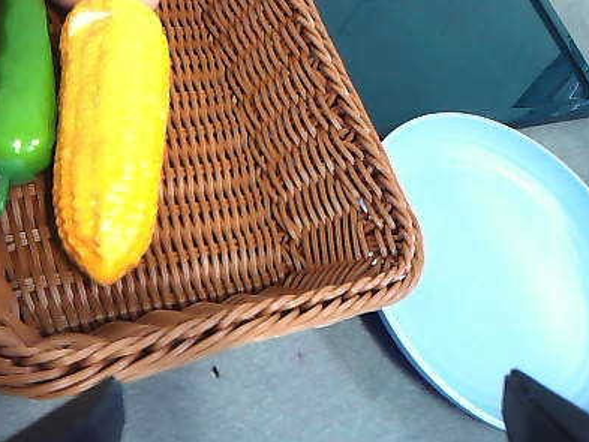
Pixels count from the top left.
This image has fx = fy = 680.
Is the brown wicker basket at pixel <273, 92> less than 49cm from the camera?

Yes.

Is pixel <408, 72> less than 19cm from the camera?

No.

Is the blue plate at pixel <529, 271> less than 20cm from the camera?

No.

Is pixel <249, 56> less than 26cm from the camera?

No.

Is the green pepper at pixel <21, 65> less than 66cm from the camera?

Yes.

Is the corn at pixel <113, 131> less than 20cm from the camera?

No.

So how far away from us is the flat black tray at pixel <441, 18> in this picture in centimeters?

50.8cm.

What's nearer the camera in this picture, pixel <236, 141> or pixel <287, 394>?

Pixel <287, 394>.

